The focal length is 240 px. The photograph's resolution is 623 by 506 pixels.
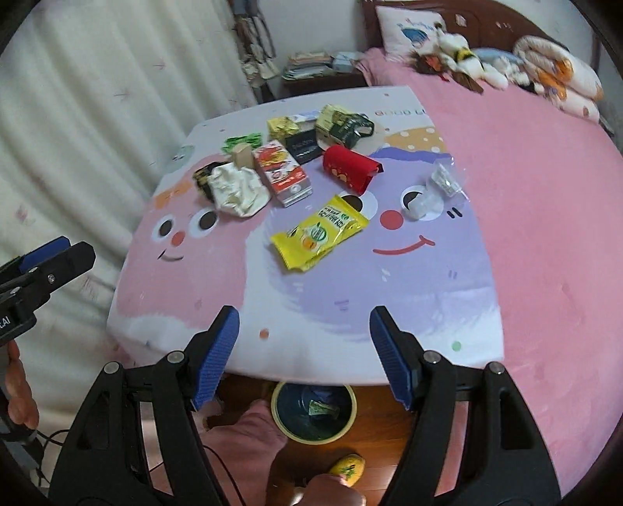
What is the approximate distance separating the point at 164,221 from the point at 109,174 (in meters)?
0.206

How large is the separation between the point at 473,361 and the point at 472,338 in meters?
0.027

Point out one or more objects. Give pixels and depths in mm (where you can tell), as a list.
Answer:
- clear plastic wrapper (436, 190)
- round bin (275, 409): 547 mm
- red packet (351, 167): 335 mm
- orange-red carton (282, 171): 362 mm
- yellow snack pouch (321, 233): 308 mm

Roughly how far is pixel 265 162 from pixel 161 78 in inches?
21.60

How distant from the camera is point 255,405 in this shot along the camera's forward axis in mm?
626

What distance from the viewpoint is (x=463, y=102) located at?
65.4 centimetres

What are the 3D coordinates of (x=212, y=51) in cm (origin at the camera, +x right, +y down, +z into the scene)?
(-40.8, -84.0, 74.7)

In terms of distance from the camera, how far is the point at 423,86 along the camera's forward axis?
74.7cm

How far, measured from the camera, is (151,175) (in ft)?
1.760

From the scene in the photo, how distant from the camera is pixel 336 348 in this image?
0.813 ft

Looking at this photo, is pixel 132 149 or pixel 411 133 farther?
pixel 132 149

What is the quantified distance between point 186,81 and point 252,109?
0.338 metres

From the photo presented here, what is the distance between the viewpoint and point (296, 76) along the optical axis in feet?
3.575

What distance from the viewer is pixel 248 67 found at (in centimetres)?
101.4

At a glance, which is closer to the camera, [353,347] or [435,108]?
[353,347]

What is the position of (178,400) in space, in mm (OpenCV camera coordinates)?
(-38, 47, 53)

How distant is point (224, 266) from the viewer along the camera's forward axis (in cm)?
34.2

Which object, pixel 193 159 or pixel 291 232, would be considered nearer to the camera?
pixel 291 232
